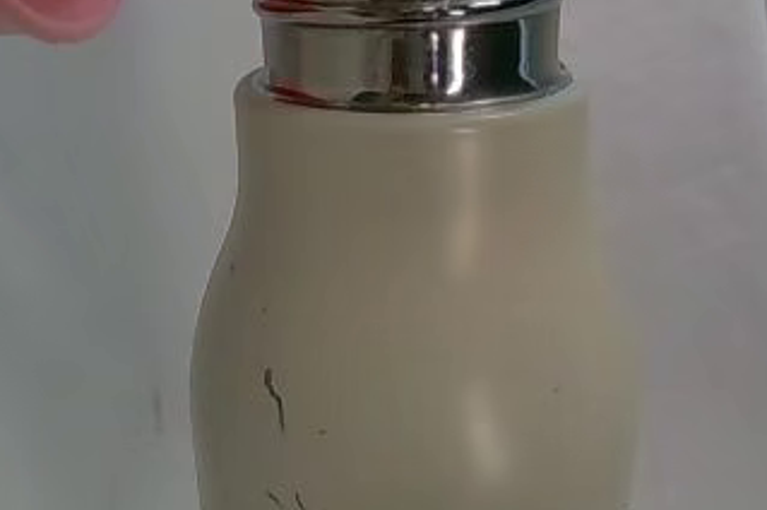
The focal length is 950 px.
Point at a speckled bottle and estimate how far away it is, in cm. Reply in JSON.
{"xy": [417, 417], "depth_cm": 12.1}
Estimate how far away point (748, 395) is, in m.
0.538
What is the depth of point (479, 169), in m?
0.115
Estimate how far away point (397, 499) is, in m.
0.124
